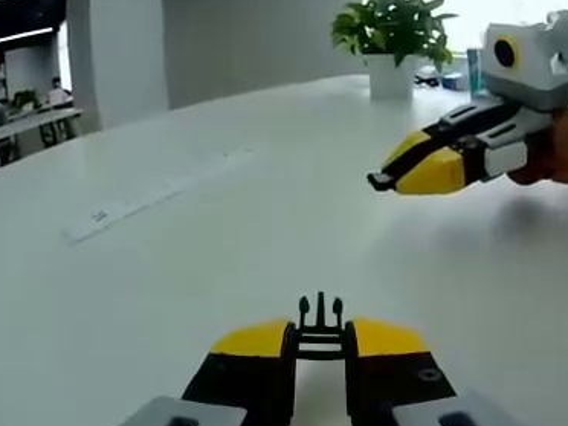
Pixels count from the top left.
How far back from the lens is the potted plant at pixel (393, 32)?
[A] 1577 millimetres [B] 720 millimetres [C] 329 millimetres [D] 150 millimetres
[B] 720 millimetres
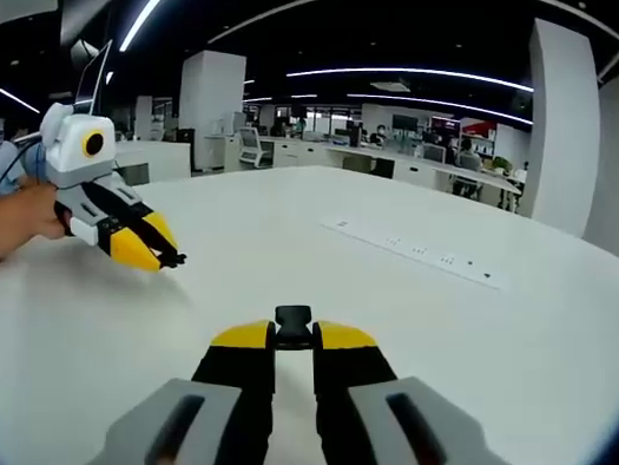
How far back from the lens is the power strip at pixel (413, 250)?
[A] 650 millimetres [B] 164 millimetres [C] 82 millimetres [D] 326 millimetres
[D] 326 millimetres
